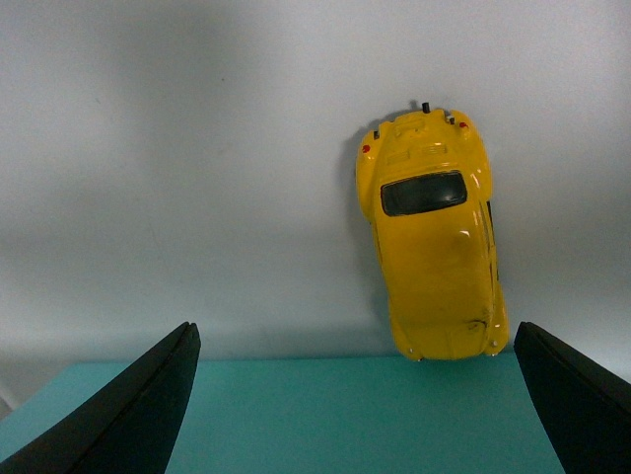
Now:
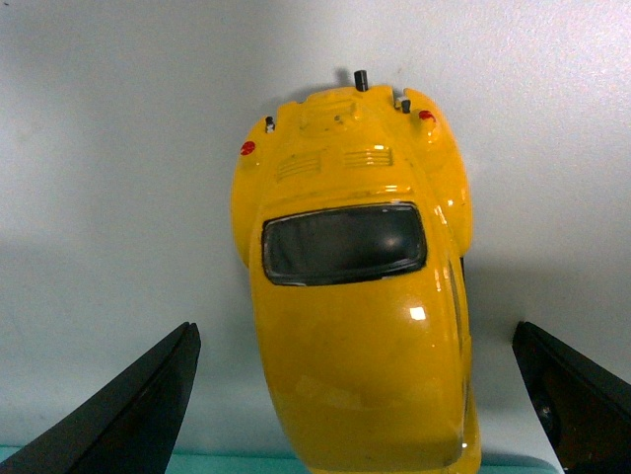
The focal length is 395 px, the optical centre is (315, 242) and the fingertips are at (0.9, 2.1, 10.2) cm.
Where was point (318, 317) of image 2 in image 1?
[412, 230]
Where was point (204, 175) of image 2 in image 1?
[329, 170]
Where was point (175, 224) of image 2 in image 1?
[312, 202]
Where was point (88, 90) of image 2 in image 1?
[262, 126]
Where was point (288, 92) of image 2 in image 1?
[383, 115]
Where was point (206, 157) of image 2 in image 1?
[329, 159]
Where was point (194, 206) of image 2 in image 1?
[323, 189]
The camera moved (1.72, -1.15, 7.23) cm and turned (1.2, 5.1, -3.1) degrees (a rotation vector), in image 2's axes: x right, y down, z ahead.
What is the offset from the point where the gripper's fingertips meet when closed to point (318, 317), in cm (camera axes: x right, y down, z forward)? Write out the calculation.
In image 1: (412, 230)
Lens distortion: small
With the camera's turn undone = (412, 230) rotated by (-1.2, -5.1, 3.1) degrees = (376, 243)
Parallax in y = 243 - 317 = -74 px
Pixels from centre = 243 - 242 = 1 px
Depth = (focal length · move down - pixels from centre · move ahead) / parallax = (395 · (-1.15) - 1 · 7.23) / (-74) = (-454.25 - 7.23) / (-74) = -461.48 / (-74) = 6.2 cm
Right of the camera = (x - centre x) · depth / focal length = (318 - 315) · 6.2 / 395 = 0.0 cm
Down from the camera = (y - centre y) · depth / focal length = (317 - 242) · 6.2 / 395 = 1.2 cm
Offset = (right, down, depth) - fingertips = (0.0, 1.2, 6.2) - (0.9, 2.1, 10.2) = (-0.9, -0.9, -4.0) cm
Would closing now pinch that exact spot? no
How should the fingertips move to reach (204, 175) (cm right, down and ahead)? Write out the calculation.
In image 1: (329, 170)
Lens distortion: small
With the camera's turn undone = (329, 170) rotated by (-1.2, -5.1, 3.1) degrees = (297, 178)
Parallax in x = 297 - 204 = 93 px
Pixels from centre = 297 - 315 = -18 px
Depth = (focal length · move right - pixels from centre · move ahead) / parallax = (395 · 1.72 - (-18) · 7.23) / 93 = (679.4 - (-130.14)) / 93 = 809.54 / 93 = 8.7 cm
Right of the camera = (x - centre x) · depth / focal length = (204 - 315) · 8.7 / 395 = -2.4 cm
Down from the camera = (y - centre y) · depth / focal length = (175 - 242) · 8.7 / 395 = -1.5 cm
Offset = (right, down, depth) - fingertips = (-2.4, -1.5, 8.7) - (0.9, 2.1, 10.2) = (-3.3, -3.6, -1.5) cm
Would closing now pinch that exact spot? no
